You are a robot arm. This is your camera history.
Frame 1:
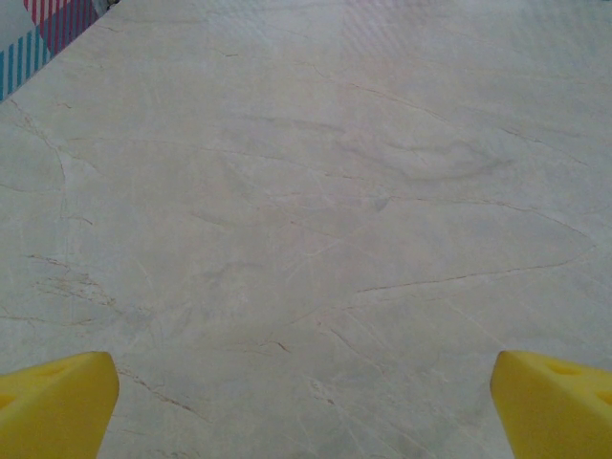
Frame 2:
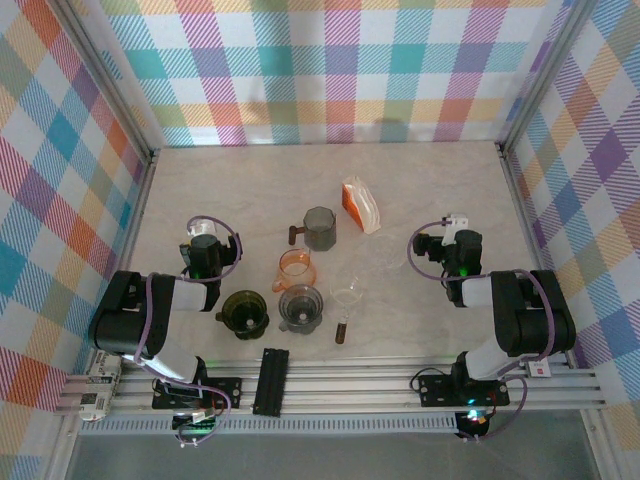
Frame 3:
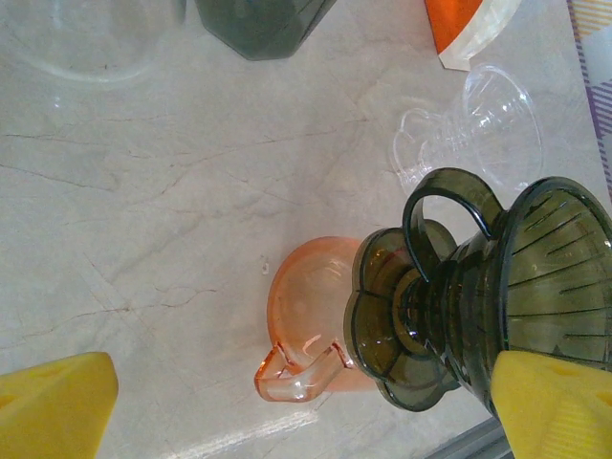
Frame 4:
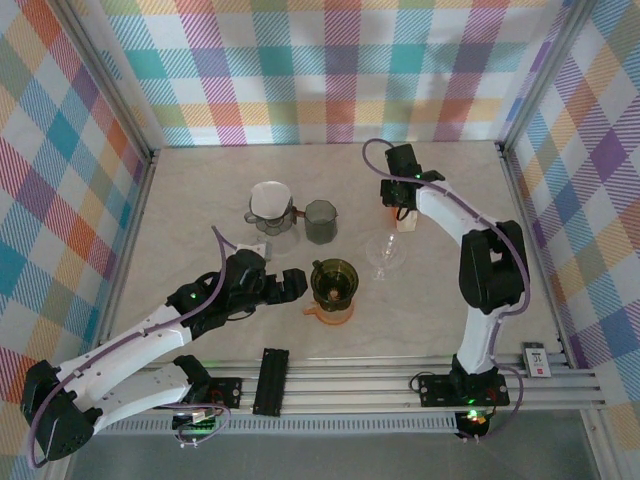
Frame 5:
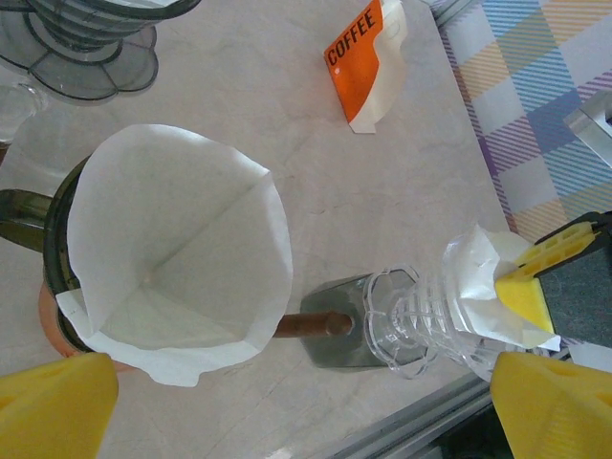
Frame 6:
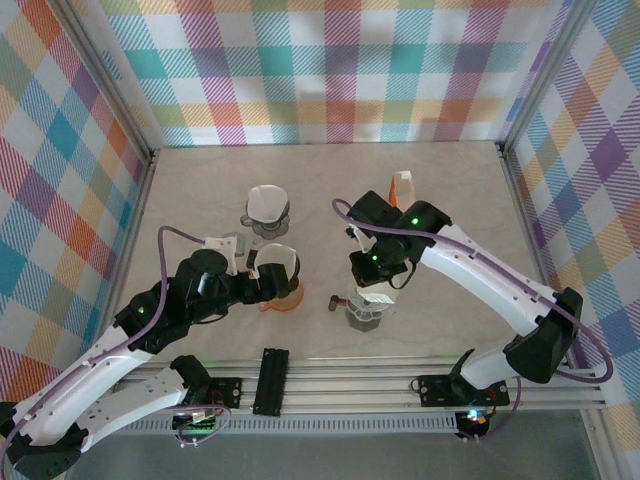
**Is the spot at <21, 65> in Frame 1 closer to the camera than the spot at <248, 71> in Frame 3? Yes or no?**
No.

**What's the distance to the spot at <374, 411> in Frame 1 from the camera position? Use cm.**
13

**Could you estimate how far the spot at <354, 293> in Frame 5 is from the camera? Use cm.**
32

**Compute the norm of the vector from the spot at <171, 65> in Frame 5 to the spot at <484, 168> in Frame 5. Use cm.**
59

